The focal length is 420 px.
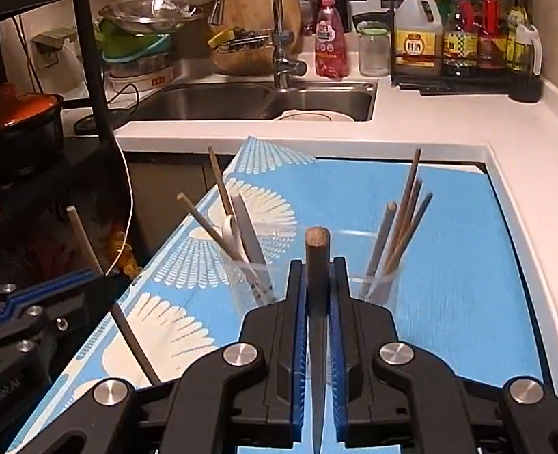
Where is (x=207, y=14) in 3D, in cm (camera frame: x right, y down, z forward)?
(-24.1, -67.1, 121.1)

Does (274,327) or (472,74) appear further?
(472,74)

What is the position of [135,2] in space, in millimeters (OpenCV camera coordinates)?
(-492, -718, 1182)

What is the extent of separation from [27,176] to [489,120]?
3.254 ft

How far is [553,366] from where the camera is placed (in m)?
0.33

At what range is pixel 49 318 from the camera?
5.90 inches

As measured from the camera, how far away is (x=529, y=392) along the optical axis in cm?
6.4

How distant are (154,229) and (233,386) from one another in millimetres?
1026

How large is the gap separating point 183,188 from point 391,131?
1.582 feet

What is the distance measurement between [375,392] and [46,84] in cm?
129.9

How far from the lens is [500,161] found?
25.27 inches

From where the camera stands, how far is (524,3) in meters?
0.88

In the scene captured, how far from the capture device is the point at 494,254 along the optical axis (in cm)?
52.7

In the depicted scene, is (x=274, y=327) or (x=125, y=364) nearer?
(x=274, y=327)

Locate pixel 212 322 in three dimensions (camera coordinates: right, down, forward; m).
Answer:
(-0.079, 0.114, 0.486)

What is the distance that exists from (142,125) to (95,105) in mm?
157

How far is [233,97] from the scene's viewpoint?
3.896 ft

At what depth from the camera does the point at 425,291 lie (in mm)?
488

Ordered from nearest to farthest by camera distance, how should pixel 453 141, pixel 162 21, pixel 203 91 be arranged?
pixel 453 141 < pixel 162 21 < pixel 203 91

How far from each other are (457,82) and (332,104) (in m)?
0.35

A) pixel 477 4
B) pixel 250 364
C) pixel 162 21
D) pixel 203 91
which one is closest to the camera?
pixel 250 364

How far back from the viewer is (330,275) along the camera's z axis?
11.9cm

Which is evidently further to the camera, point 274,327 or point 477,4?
point 477,4
